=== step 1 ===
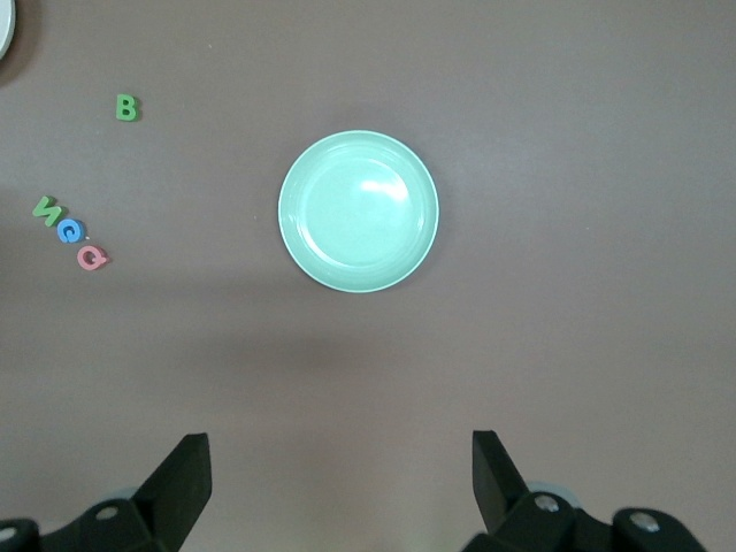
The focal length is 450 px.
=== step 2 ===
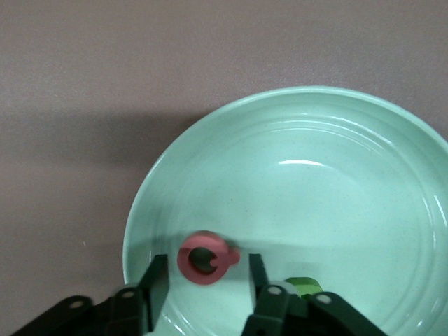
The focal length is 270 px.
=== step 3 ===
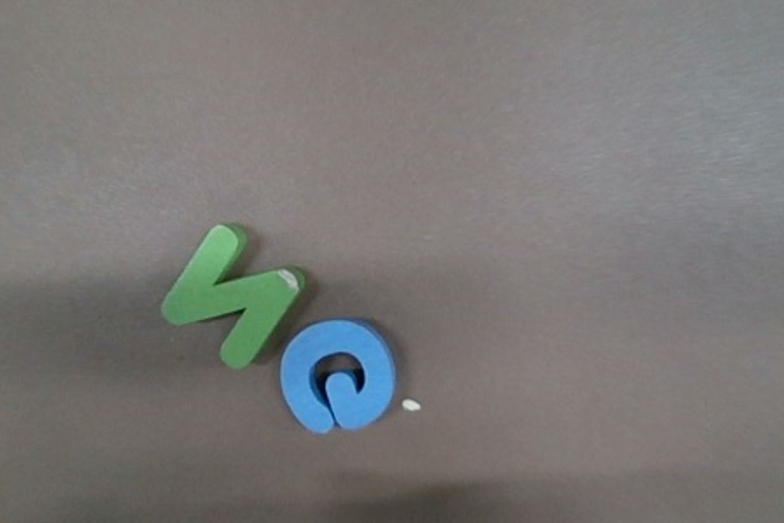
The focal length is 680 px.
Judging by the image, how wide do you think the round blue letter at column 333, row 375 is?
Close to 32 millimetres.
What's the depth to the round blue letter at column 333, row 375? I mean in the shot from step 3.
187 millimetres from the camera.
